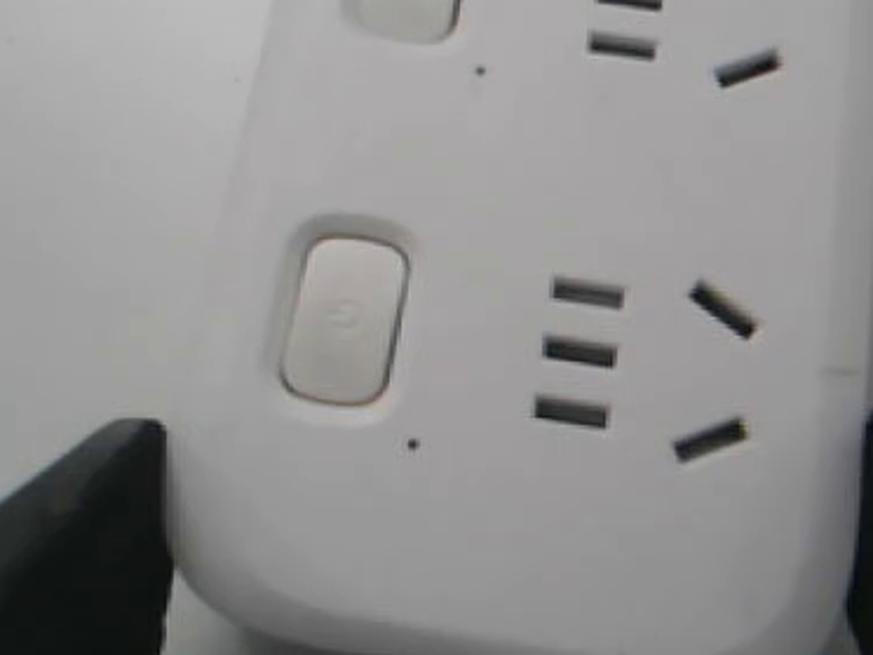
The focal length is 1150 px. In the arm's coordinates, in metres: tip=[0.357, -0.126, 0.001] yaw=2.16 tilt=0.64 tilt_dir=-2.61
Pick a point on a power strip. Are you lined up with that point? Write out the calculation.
Power strip: at (531, 313)
Where the gripper would land if lowered straight down: (505, 549)
Error right in the image: about 0.001 m
Error up in the image: about 0.023 m
Image right, in the arm's axes = (cos(yaw), sin(yaw)) = (cos(2.16), sin(2.16)) = (-0.556, 0.831)
Image up, in the arm's axes = (-sin(yaw), cos(yaw)) = (-0.831, -0.556)
Move = error right * image right + error up * image up = 0.001 * (-0.556, 0.831) + 0.023 * (-0.831, -0.556) = (-0.020, -0.012) m
Target = tip + move = (0.357, -0.126) + (-0.020, -0.012) = (0.337, -0.138) m
Distance to move = sqrt((-0.020)^2 + (-0.012)^2) = 0.023 m
Lined up (within 0.02 m)? 0.023 >= 0.02, so no
